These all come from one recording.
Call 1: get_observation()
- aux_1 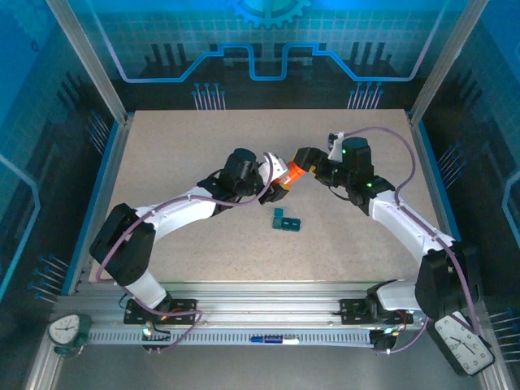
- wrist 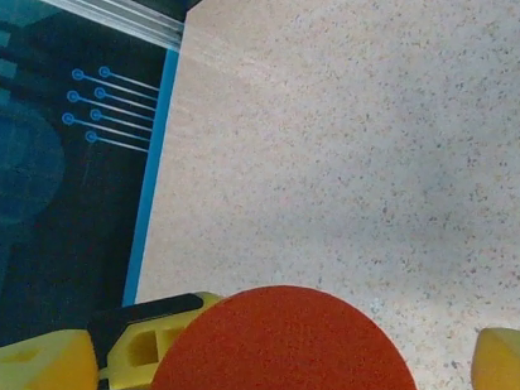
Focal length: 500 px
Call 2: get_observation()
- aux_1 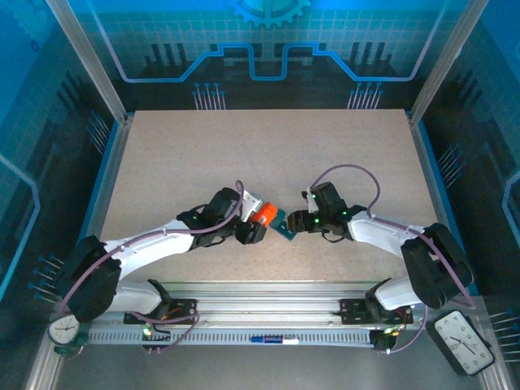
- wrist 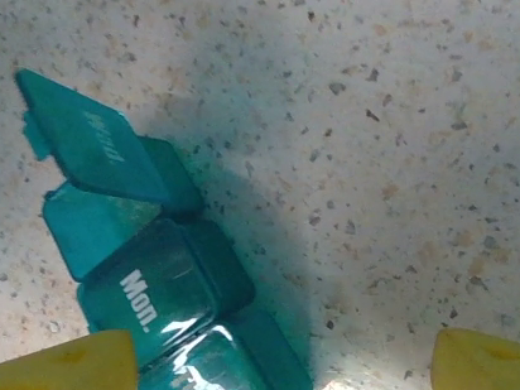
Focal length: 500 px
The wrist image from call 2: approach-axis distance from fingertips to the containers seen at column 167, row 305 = 1 in
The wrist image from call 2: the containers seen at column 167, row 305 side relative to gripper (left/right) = Left
